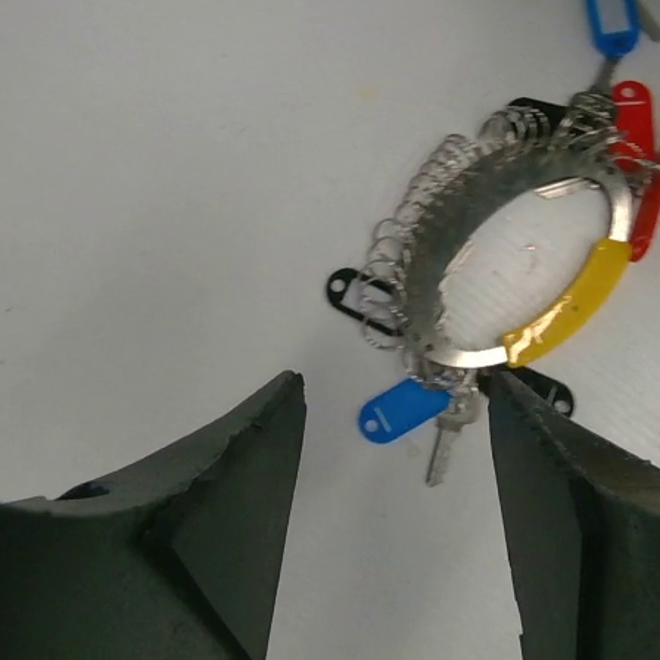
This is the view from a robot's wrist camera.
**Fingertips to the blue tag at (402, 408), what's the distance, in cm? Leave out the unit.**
13.4

